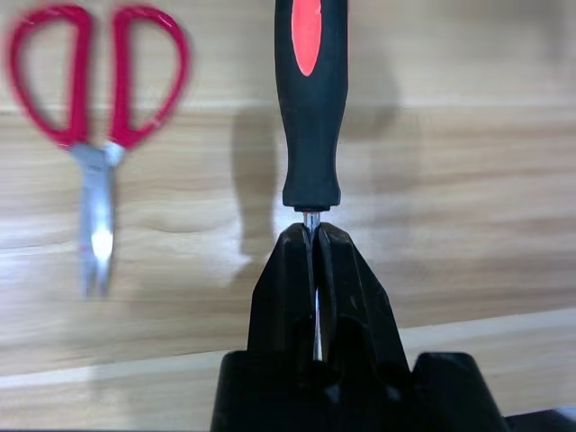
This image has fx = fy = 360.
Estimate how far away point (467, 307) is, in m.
0.200
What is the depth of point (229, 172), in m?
0.199
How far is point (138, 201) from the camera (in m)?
0.190
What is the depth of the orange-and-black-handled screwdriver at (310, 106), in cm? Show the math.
Real size ≈ 2.1 cm
Edges: (280, 106), (345, 106)
Apparent size = 345 − 280 = 65 px
Depth = focal length × real size ÷ apparent size = 360 × 2.1 ÷ 65 = 11.6 cm
